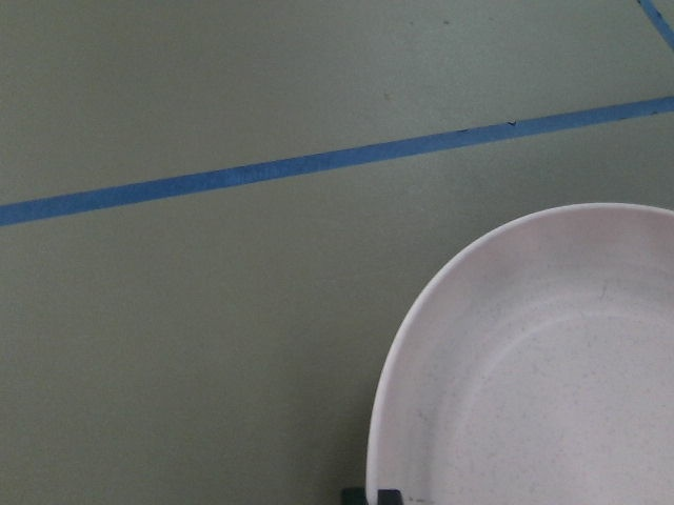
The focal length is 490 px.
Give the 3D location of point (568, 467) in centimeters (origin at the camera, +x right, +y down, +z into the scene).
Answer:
(8.9, 8.2, 18.9)

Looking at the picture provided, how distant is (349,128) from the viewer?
0.815ft

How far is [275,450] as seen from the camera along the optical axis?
18.3 centimetres

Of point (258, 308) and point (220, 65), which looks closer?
point (258, 308)

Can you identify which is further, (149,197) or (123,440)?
(149,197)

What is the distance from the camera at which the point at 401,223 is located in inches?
9.04

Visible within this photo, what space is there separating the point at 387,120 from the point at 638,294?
0.143 m

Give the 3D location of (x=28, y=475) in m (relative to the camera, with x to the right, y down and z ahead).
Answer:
(-0.108, 0.077, 0.170)

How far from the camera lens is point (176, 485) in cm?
17.4

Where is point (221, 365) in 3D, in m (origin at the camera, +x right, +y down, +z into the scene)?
(-0.046, 0.043, 0.193)

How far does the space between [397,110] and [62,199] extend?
6.53 inches

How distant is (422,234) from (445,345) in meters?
0.060

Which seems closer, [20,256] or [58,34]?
[20,256]

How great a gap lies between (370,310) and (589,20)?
9.63 inches

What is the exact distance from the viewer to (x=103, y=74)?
0.801 feet

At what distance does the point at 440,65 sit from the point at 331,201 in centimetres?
11.1

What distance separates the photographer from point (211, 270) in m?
0.209

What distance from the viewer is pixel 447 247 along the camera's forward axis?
22.7cm

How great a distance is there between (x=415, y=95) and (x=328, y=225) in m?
0.094

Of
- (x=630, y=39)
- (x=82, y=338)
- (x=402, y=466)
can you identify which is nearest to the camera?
(x=402, y=466)

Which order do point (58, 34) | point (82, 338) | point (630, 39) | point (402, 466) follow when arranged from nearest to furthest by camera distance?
point (402, 466) → point (82, 338) → point (58, 34) → point (630, 39)

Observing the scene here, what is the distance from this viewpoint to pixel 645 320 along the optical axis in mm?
213

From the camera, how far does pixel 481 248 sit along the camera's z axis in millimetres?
188
